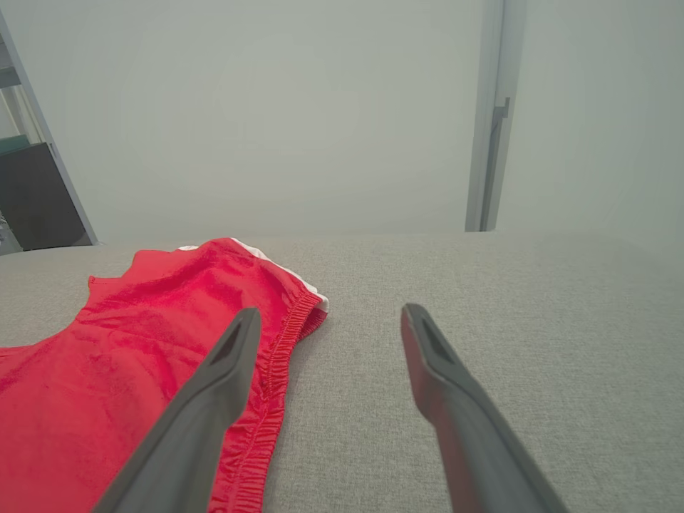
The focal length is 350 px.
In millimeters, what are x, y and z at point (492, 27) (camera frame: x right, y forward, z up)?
(254, 591, 386)

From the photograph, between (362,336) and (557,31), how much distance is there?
2.066ft

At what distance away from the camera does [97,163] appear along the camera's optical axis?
2.404ft

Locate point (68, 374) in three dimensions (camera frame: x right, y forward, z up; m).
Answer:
(-0.222, 0.270, -0.096)

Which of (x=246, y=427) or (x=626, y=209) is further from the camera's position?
(x=626, y=209)

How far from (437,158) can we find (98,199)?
2.471 feet

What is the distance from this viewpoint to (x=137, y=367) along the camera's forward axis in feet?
0.844

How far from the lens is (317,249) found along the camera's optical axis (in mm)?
438

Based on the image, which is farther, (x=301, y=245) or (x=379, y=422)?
(x=301, y=245)

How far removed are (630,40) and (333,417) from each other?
2.468 feet

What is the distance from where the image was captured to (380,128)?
26.39 inches

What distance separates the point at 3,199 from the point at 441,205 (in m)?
1.258

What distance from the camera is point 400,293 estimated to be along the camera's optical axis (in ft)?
1.097

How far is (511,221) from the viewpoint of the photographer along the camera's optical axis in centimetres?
73.3

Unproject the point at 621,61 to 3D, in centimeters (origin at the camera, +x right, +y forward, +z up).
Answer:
(47.0, 59.0, 32.8)

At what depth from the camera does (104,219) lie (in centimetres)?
79.5

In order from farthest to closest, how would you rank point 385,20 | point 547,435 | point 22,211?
point 22,211 > point 385,20 > point 547,435

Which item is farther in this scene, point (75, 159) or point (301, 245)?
point (75, 159)

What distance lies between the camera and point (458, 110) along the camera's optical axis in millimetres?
649

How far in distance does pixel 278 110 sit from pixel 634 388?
2.131 feet

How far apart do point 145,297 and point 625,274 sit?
46.7 cm

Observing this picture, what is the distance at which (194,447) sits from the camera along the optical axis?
0.206ft

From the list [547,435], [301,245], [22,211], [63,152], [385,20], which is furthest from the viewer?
[22,211]
